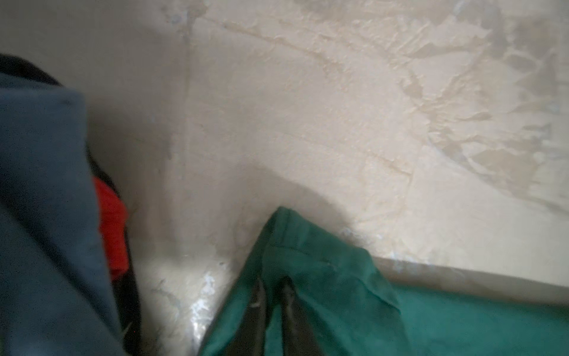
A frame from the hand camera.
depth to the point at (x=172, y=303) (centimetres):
11
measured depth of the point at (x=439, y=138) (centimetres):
12
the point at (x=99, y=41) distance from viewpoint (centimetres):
11
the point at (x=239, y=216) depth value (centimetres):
11
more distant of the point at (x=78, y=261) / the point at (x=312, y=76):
point at (x=312, y=76)
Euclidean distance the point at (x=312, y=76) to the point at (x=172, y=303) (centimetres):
14
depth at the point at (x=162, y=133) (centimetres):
11
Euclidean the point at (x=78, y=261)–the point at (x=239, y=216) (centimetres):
7
